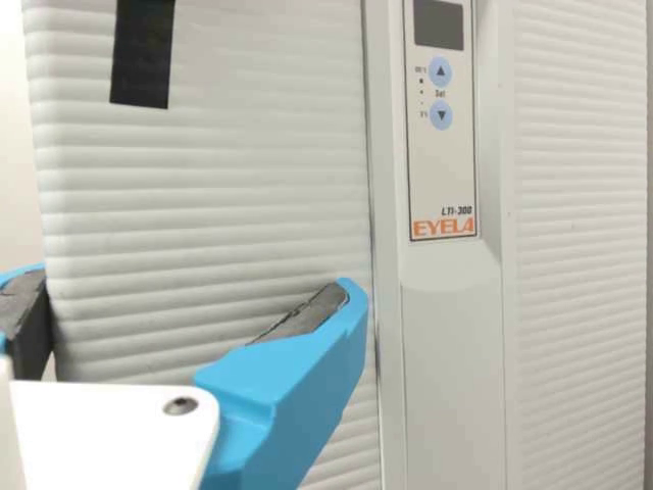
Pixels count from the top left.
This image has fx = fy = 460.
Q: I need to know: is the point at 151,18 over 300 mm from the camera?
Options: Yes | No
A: No
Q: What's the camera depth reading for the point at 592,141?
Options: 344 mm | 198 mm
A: 198 mm
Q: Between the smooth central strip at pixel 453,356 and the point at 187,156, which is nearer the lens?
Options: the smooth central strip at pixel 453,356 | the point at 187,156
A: the point at 187,156
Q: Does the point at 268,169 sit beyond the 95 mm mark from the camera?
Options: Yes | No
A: Yes
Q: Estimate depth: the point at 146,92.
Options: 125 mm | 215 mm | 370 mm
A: 125 mm
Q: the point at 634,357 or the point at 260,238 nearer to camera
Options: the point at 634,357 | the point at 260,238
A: the point at 260,238
